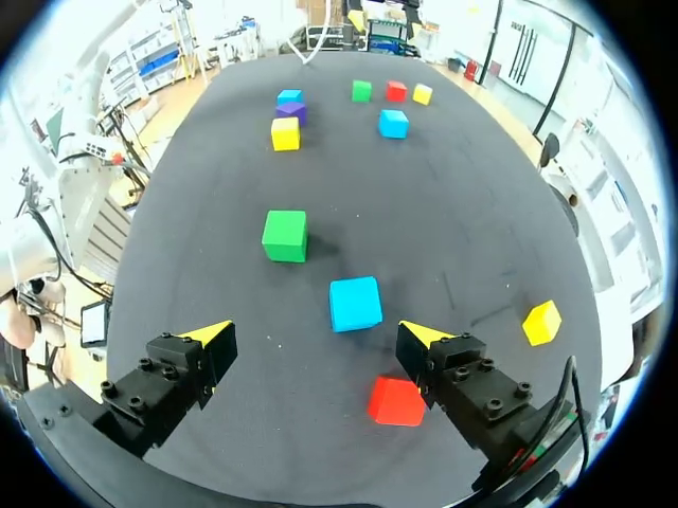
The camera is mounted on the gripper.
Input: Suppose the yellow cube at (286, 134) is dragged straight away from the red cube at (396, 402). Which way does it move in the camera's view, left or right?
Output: Left
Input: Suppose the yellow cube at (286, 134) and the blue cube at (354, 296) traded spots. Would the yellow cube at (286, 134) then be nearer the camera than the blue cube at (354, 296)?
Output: Yes
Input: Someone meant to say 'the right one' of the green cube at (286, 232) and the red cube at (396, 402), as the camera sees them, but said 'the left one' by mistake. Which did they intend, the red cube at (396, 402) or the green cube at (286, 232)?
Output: The red cube
